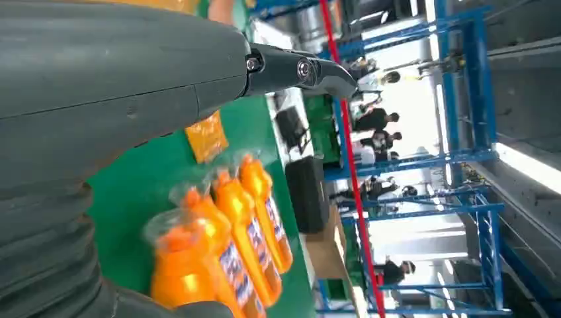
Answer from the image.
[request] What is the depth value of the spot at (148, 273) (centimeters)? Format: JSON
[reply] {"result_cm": 34.7}
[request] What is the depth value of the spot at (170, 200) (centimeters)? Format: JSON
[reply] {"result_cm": 40.4}
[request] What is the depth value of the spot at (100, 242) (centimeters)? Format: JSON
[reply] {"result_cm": 29.2}
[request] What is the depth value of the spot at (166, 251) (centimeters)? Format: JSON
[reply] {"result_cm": 32.0}
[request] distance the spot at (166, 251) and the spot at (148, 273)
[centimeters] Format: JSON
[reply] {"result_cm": 5.6}
